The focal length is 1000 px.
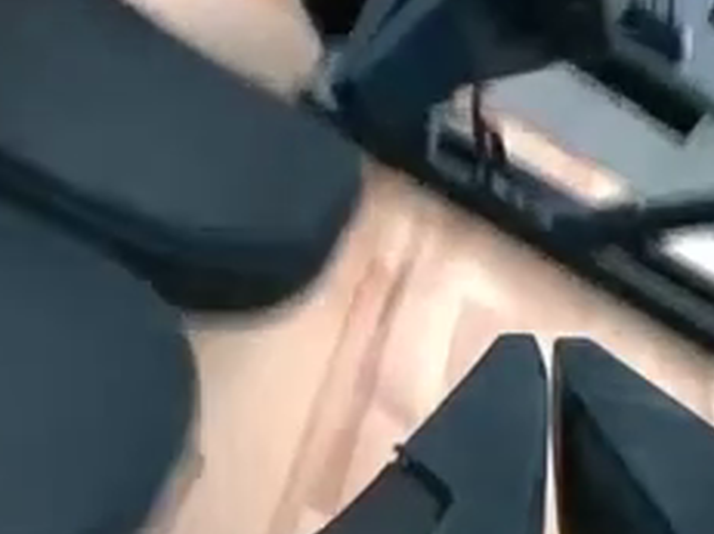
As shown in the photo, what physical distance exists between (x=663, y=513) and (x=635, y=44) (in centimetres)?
23.7

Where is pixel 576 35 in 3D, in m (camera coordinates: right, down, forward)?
(0.063, -0.066, 0.278)

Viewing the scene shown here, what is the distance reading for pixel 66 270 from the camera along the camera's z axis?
25.5 cm

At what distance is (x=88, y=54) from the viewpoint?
0.324 m

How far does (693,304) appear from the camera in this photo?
68.8cm

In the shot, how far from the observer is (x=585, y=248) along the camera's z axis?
0.691 meters

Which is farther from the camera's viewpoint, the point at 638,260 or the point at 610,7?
the point at 638,260

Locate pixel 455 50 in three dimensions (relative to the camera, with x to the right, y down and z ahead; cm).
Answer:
(2.7, -5.9, 26.9)

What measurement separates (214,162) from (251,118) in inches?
1.32

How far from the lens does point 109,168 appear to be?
0.945 feet

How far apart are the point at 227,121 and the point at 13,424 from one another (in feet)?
0.484

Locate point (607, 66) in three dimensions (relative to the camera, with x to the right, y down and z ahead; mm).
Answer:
(75, -60, 290)

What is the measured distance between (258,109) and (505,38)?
10.4 cm

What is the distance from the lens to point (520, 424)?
0.266ft

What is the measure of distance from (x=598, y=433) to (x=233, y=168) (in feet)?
0.805

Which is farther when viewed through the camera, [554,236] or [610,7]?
[554,236]

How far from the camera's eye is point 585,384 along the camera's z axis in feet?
0.293

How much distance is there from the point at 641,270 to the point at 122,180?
0.486 m

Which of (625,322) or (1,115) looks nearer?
(1,115)

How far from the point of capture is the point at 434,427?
0.081 m

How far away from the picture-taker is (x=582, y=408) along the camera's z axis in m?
0.086
